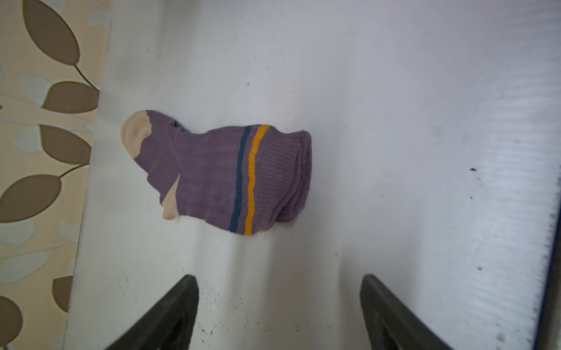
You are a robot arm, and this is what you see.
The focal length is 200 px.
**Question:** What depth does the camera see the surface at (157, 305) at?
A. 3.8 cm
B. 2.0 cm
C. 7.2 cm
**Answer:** C

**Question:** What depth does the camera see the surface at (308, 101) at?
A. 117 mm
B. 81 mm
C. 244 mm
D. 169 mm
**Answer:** D

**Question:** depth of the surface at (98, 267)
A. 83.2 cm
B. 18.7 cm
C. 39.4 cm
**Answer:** C

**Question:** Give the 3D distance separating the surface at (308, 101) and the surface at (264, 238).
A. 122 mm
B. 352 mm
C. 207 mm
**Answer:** A

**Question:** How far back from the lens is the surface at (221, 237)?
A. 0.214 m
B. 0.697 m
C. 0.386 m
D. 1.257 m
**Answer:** A

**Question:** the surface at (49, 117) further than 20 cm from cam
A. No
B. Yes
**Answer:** B

